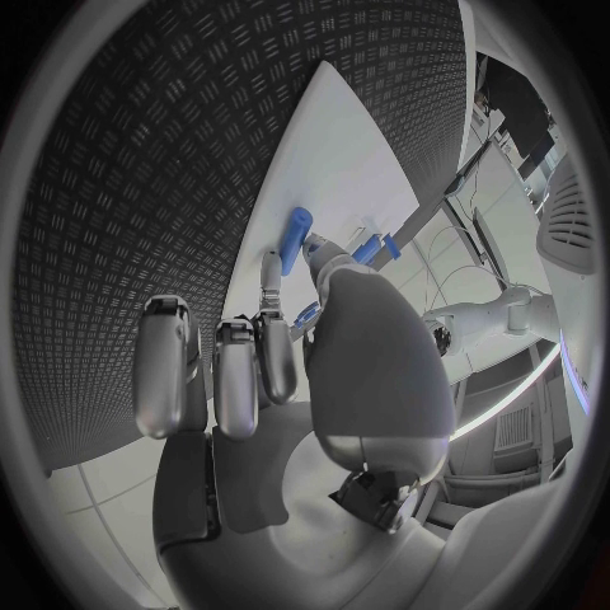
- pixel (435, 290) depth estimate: 125.2 cm.
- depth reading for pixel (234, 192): 7.3 cm.
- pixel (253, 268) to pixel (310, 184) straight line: 6.5 cm.
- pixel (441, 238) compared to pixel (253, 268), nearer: Pixel (253, 268).
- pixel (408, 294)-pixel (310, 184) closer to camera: Pixel (310, 184).
